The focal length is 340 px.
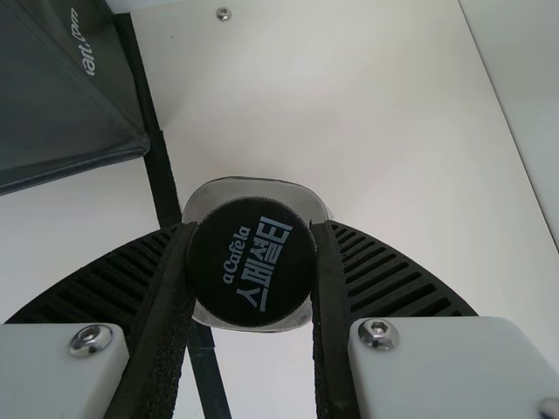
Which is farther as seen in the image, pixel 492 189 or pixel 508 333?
pixel 492 189

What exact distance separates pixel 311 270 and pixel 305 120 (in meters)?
0.220

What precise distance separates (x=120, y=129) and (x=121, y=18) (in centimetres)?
12.6

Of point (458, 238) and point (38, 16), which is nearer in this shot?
point (38, 16)

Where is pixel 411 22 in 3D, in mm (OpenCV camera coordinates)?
(125, -178, 323)

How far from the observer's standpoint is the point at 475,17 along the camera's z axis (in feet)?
1.050

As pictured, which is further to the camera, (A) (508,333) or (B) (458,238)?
(B) (458,238)

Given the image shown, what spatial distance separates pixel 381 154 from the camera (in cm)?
29.7

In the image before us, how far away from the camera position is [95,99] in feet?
0.642

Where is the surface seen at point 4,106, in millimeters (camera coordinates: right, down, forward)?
(-140, -52, 173)

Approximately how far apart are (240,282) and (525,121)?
32.0 centimetres

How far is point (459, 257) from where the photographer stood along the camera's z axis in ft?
0.943

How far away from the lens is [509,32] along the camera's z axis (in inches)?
11.43

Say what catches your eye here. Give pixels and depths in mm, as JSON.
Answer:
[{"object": "black cap", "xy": [251, 262], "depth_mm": 95}]

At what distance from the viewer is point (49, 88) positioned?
0.172m

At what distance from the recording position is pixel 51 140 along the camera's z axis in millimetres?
219

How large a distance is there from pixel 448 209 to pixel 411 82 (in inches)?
4.72

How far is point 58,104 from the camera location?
0.187 m
